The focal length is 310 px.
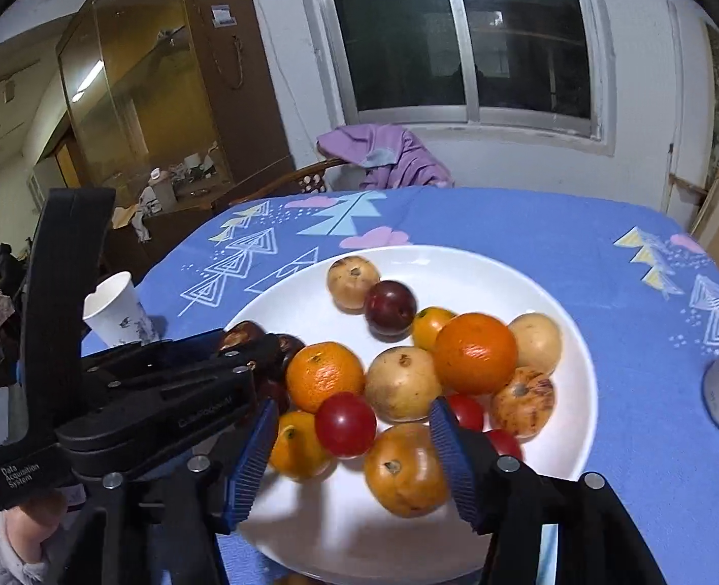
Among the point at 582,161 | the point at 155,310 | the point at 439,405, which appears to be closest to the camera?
the point at 439,405

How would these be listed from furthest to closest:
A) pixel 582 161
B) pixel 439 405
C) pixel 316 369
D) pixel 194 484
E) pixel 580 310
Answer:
pixel 582 161
pixel 580 310
pixel 316 369
pixel 439 405
pixel 194 484

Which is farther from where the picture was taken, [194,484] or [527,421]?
[527,421]

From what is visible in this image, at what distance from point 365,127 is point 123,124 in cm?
133.6

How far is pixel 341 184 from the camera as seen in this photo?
132.4 centimetres

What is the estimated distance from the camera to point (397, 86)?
1.142m

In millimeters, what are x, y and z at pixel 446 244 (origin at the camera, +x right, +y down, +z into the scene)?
(95, -54, 330)

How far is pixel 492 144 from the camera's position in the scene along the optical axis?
40.44 inches

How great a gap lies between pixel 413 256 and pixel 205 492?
0.243 meters

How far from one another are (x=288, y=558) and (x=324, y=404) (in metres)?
0.078

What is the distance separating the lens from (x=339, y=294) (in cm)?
25.0

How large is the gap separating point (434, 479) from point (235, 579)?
5.11 inches

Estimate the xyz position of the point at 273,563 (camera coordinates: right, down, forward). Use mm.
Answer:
(-47, 146, 117)

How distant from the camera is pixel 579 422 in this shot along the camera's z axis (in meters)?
0.125

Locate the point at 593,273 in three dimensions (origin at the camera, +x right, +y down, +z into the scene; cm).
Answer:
(24.0, -2.6, 25.6)

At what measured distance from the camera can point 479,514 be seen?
0.058 metres

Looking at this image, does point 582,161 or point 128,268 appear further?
point 128,268

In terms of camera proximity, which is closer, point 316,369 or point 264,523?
point 264,523

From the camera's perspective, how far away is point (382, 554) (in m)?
0.106

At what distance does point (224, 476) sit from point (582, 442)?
0.511 ft

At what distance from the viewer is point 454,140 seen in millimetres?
1071

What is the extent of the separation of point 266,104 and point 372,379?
1.333 meters

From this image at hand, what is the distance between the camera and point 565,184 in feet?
3.241
